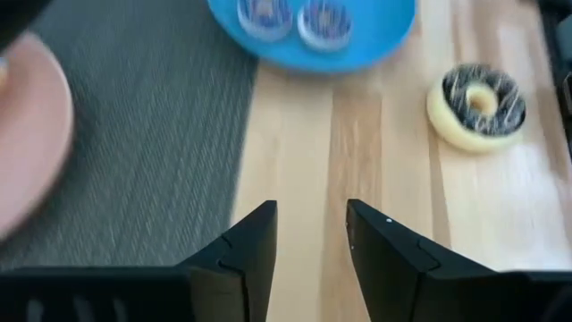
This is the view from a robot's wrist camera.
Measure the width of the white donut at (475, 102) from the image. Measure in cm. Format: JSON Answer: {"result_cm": 7.6}
